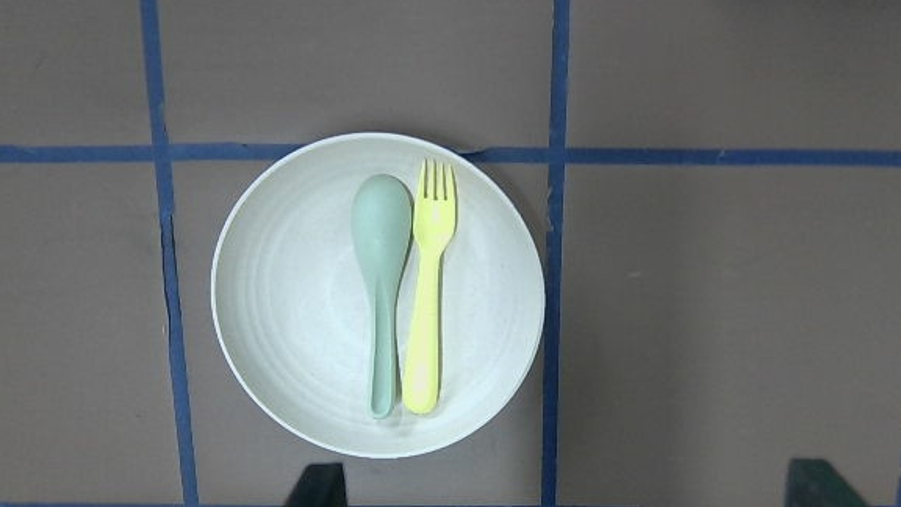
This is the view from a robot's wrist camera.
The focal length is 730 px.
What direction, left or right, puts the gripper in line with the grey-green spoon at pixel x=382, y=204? left
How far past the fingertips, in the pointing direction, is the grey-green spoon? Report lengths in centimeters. 29.1
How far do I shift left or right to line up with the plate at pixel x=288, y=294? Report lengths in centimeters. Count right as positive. -15.8
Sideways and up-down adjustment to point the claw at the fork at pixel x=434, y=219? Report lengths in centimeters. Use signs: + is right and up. [-6.4, 3.0]
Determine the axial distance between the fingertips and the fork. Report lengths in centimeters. 28.9
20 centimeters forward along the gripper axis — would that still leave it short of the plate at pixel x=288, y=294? yes
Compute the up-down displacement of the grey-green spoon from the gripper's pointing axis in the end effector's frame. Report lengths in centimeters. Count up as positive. 3.9
